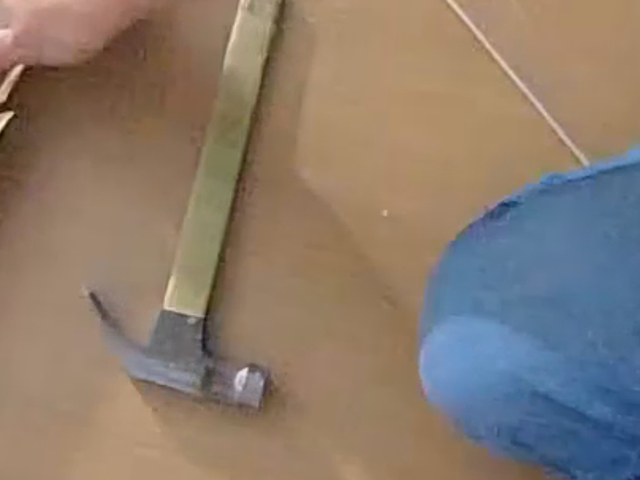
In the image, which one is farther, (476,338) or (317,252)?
(317,252)

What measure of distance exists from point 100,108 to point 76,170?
45mm

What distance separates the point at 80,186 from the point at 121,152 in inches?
1.42

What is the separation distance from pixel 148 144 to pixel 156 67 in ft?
0.17

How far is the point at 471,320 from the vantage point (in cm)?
49.0

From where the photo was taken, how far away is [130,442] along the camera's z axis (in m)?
0.59

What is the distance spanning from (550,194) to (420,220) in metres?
0.13

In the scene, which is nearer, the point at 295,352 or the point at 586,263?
the point at 586,263

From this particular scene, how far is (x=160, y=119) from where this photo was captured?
0.63 metres

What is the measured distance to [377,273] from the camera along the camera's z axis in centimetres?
62.2

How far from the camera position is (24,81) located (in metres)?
0.59

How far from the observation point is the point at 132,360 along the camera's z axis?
0.57 meters

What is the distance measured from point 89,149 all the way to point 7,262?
3.64 inches

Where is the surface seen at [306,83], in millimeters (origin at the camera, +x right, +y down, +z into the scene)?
(-10, -109, 653)

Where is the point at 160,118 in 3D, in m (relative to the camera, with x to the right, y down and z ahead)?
(-0.108, -0.083, 0.630)

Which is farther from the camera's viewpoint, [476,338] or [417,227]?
[417,227]

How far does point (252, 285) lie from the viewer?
0.61 metres

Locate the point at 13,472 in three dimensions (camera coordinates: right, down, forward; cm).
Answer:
(-19.4, 14.8, 57.6)

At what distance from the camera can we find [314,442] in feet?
1.93

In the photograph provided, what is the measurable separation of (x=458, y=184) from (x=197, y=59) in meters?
0.20

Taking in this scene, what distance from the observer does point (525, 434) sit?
491mm
